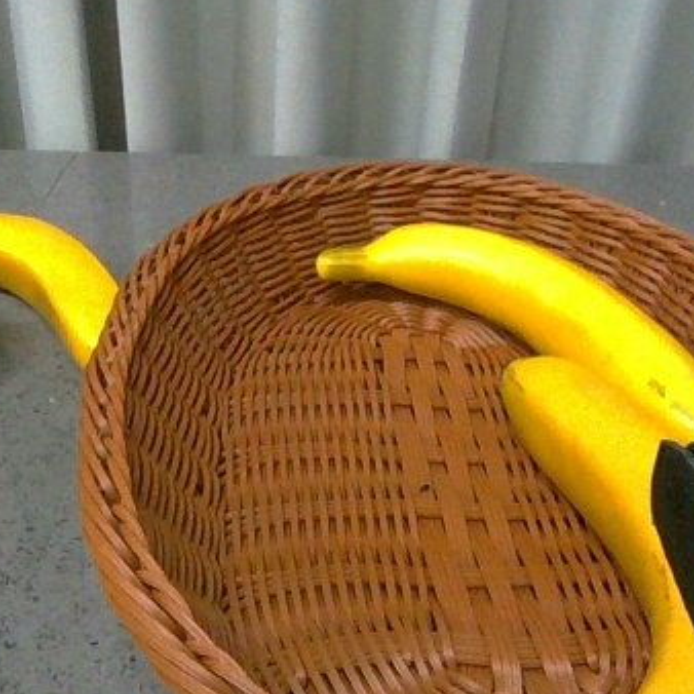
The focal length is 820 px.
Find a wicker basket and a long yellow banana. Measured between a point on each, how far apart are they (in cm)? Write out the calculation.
Wicker basket: at (337, 559), depth ≈ 27.0 cm
Long yellow banana: at (27, 257), depth ≈ 41.0 cm
Difference in the image plane ≈ 17.3 cm
Depth difference = 41.0 − 27.0 = 14.0 cm
Total distance = √(difference in the image plane² + depth difference²) = √(17.3² + 14.0²) = 22.3 cm
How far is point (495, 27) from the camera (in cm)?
59.8
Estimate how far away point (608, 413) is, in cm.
27.7
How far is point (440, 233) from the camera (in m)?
0.39
